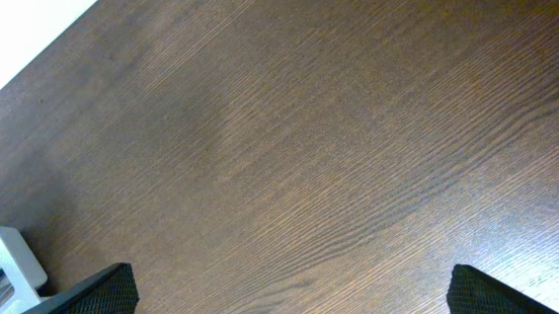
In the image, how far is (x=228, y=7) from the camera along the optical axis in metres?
0.370

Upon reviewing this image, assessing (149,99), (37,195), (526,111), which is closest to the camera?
(526,111)

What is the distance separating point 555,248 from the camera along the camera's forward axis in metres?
0.271

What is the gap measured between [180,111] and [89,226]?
0.173 m

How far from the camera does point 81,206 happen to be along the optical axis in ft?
1.285

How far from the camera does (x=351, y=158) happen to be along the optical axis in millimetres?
321

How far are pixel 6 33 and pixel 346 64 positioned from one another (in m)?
0.390

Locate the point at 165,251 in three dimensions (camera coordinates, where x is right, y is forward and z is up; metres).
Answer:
(-0.124, 0.360, -0.103)

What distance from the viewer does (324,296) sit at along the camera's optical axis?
1.031ft

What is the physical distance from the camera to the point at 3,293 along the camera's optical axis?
15.78 inches

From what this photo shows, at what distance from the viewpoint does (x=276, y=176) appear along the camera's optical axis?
337 millimetres

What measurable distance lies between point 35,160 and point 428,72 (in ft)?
1.531

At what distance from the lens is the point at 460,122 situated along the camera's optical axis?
0.983 ft

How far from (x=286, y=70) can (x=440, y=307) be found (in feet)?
0.890

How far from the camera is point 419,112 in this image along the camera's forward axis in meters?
0.309

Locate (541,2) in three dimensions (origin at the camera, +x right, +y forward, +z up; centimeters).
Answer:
(24.0, 29.3, 14.2)

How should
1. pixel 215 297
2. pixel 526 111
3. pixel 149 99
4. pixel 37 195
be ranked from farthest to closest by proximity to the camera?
pixel 37 195 → pixel 149 99 → pixel 215 297 → pixel 526 111

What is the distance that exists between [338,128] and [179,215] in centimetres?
19.4

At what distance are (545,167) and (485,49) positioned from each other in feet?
0.392

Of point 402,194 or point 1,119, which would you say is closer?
point 402,194

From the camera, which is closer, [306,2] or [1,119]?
[306,2]

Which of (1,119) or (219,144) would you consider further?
(1,119)

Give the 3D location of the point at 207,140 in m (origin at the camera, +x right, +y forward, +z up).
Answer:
(-0.078, 0.360, 0.018)
